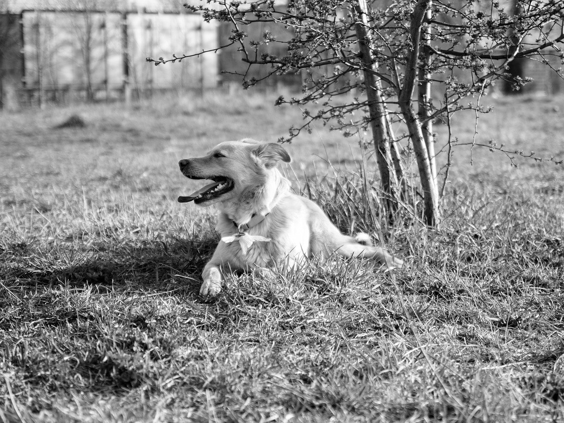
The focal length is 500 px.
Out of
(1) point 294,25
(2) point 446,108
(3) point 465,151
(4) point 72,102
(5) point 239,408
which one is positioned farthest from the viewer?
(4) point 72,102

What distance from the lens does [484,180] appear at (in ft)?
21.1

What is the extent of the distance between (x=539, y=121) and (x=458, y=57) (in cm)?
993

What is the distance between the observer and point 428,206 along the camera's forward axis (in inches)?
157

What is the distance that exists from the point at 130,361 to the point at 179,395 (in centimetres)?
32

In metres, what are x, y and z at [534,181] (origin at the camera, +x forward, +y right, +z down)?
(6.26, 3.17, -0.37)

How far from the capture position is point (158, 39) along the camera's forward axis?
53.6ft

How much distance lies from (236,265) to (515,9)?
10.9ft

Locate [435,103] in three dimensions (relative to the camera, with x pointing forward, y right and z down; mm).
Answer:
(13195, 4078, -2853)

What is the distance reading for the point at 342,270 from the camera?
3.24 meters

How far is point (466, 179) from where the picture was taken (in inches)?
246

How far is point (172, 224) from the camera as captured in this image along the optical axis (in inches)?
172

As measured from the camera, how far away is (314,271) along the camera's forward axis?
128 inches

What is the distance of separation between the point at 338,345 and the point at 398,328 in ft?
1.55

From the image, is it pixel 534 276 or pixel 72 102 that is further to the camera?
pixel 72 102

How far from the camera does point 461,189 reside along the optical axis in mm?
5199

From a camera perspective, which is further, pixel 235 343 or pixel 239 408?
pixel 235 343

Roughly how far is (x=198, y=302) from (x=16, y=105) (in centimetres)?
1547

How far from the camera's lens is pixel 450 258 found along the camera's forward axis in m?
3.59

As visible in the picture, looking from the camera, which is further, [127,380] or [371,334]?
[371,334]

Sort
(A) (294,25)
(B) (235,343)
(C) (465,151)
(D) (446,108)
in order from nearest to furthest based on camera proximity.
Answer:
(B) (235,343) < (A) (294,25) < (D) (446,108) < (C) (465,151)

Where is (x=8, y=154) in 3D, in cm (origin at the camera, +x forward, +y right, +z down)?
(911, -500, -104)

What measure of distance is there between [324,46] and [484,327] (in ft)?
7.36
